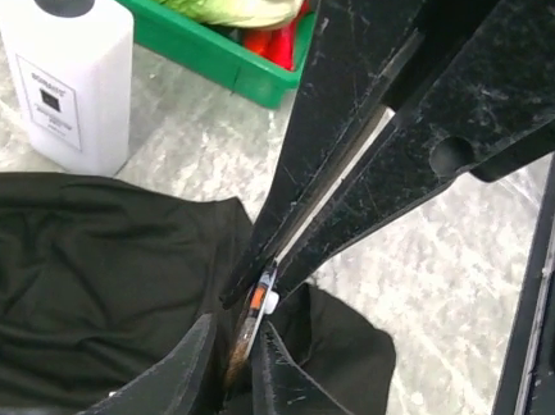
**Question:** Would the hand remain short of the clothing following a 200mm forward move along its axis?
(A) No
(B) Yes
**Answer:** A

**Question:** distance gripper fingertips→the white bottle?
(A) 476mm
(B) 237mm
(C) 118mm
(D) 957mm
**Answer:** B

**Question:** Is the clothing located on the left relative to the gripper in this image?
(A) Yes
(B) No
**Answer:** A

